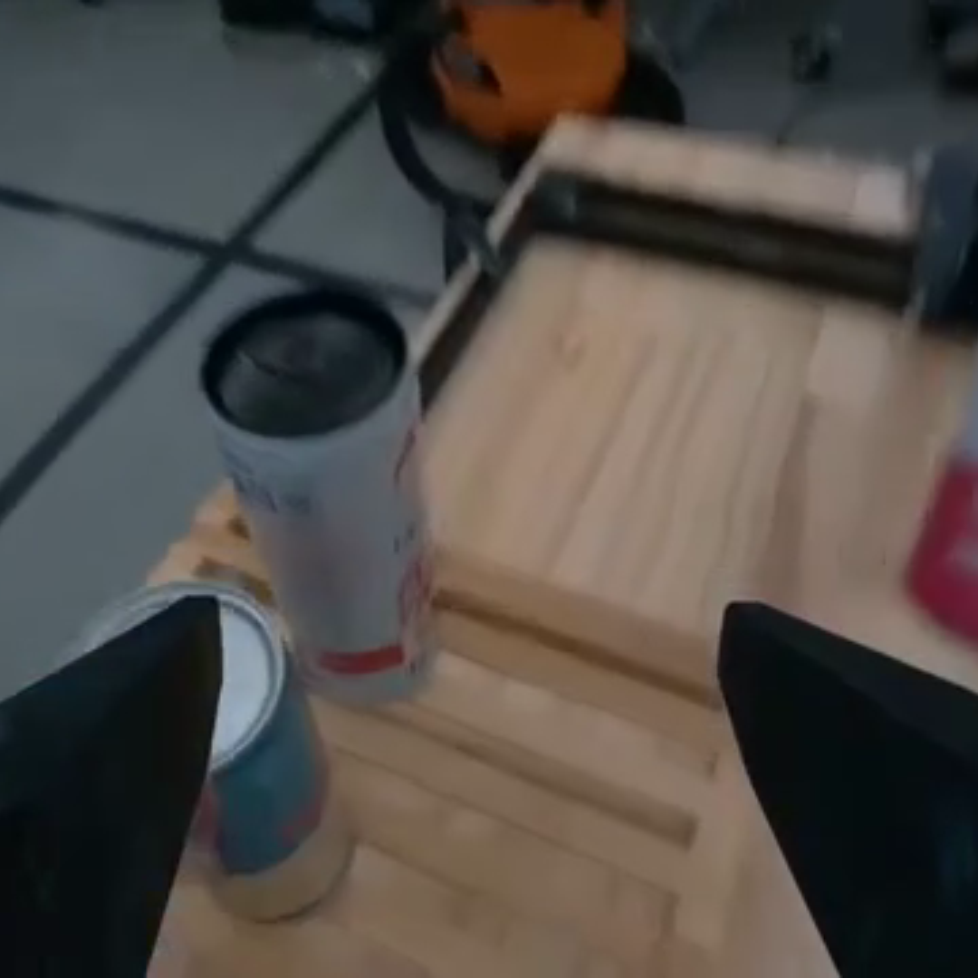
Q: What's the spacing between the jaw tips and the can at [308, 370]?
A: Measured at the fingertips, my distance to the can at [308, 370] is 126 millimeters.
